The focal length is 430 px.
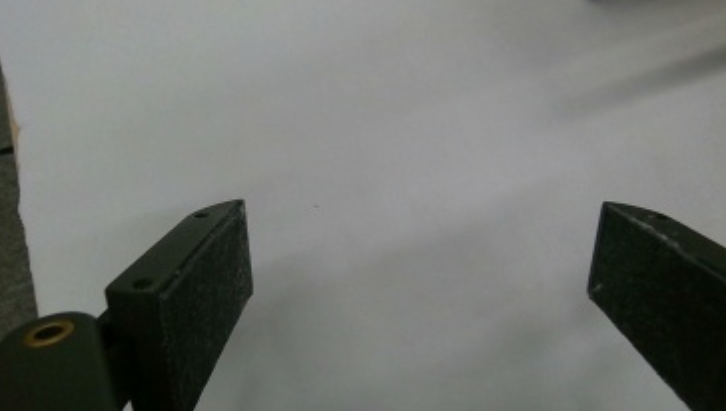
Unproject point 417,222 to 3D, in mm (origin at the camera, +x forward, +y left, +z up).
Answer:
(130, -17, -5)

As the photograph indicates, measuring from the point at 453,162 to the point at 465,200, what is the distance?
13 millimetres

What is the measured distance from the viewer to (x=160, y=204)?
0.132 meters

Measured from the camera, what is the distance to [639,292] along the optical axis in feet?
0.265

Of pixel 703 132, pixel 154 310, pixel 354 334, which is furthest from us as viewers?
pixel 703 132

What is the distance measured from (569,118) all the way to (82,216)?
0.156 m

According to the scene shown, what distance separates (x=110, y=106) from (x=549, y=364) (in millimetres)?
156

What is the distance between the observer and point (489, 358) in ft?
0.380

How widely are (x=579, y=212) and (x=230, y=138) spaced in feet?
0.367

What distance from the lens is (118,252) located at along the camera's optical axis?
12.7 centimetres

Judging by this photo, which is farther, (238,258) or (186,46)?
(186,46)

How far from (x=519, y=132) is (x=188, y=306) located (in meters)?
0.113

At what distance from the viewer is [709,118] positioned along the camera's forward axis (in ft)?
0.464

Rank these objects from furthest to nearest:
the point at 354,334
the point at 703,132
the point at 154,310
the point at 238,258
the point at 703,132, the point at 354,334, the point at 238,258, the point at 154,310

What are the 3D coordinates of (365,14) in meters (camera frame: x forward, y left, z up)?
(0.158, -0.001, 0.069)

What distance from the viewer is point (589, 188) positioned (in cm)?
13.3

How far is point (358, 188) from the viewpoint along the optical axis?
0.134m

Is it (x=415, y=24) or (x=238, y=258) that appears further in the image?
(x=415, y=24)

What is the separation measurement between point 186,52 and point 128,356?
4.62 inches

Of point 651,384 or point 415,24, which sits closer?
point 651,384

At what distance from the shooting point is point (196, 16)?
0.158 meters

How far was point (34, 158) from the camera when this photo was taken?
0.137 m

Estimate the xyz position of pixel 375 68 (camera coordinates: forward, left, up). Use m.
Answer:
(0.150, -0.005, 0.047)
